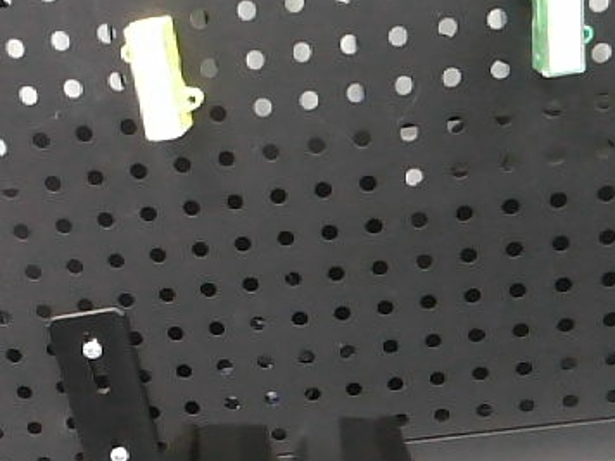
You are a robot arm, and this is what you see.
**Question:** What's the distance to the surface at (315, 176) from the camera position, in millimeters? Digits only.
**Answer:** 301

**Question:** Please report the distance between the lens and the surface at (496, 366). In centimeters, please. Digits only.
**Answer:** 32.1

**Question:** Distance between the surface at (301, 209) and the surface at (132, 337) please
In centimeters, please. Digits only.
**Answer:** 8.5

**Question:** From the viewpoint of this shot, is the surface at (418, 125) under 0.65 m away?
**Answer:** Yep

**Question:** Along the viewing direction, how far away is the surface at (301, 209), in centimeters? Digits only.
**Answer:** 30.5

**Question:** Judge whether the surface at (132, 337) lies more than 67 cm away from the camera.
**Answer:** Nope

